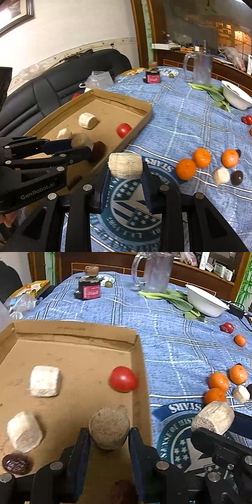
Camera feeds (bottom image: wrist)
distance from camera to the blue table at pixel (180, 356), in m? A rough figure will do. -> 0.26 m.
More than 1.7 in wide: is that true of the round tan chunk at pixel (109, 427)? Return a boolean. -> False
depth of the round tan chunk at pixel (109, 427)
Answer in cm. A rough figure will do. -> 11 cm.
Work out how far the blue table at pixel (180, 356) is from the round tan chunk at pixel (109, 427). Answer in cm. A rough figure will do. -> 20 cm.
